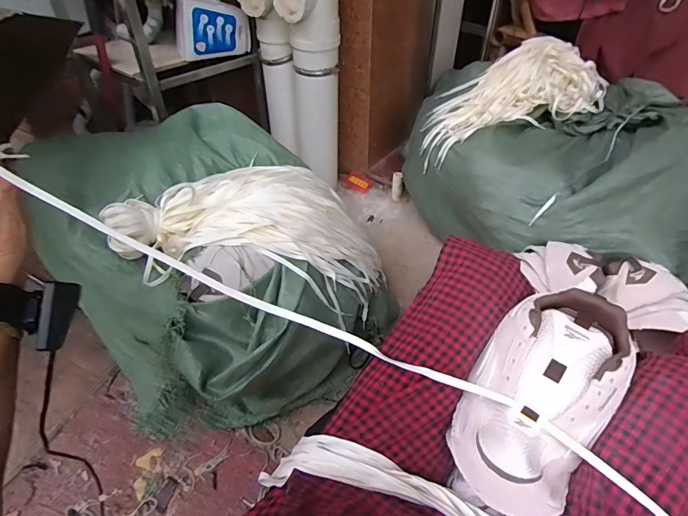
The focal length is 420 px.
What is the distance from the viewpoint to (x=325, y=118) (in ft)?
3.774

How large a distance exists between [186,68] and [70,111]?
17.05 inches

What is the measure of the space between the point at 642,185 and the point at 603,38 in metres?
0.568

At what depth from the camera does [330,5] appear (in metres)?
0.909

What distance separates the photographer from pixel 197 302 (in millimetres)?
638

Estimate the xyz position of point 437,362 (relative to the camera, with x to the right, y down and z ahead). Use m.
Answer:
(0.100, 0.113, 0.458)

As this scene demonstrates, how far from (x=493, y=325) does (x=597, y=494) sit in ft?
0.577

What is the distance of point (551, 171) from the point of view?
815 millimetres

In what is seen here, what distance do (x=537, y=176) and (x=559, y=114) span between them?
0.177m

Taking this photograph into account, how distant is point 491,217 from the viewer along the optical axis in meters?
0.828

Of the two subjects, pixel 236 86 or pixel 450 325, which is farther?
pixel 236 86

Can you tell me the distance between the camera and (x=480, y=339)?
462 mm

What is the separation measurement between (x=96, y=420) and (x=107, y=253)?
0.388 metres

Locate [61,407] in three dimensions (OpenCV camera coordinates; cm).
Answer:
(-58.1, 30.8, 87.1)

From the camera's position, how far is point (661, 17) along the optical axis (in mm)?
1057

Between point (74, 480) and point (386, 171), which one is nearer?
point (74, 480)

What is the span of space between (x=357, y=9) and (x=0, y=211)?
2.769 ft

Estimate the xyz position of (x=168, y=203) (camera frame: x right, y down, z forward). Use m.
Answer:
(-0.300, -0.093, 0.723)

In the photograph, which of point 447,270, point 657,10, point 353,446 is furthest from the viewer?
point 657,10

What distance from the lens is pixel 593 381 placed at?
395 millimetres

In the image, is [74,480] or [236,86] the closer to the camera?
[74,480]

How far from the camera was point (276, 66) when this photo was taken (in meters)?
1.072

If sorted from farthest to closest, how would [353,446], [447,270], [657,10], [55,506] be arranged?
[657,10] > [55,506] > [447,270] > [353,446]
